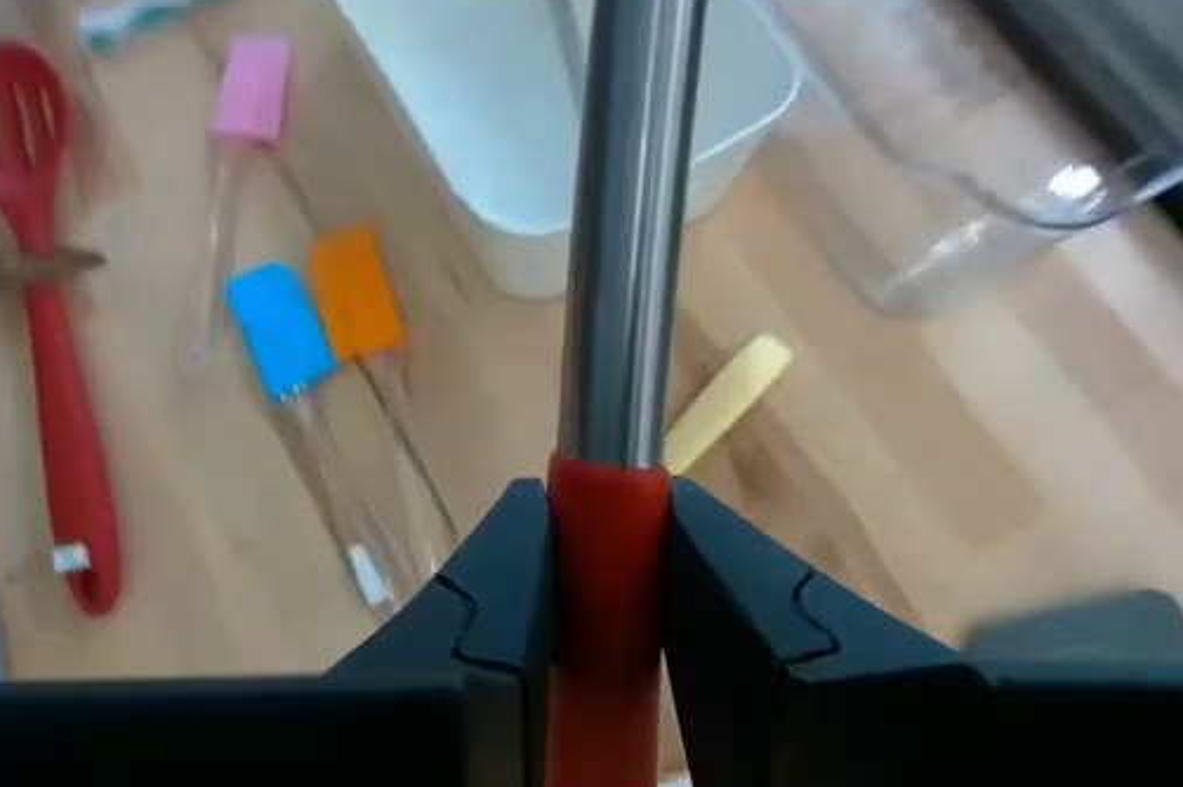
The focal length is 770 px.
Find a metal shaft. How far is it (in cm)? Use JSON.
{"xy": [668, 8], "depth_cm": 8.9}
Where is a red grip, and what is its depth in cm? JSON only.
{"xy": [609, 503], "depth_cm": 9.1}
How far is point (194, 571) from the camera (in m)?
0.308
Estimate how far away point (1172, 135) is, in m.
0.352
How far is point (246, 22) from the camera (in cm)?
38.8
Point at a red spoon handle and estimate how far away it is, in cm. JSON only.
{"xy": [81, 503], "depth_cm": 29.9}
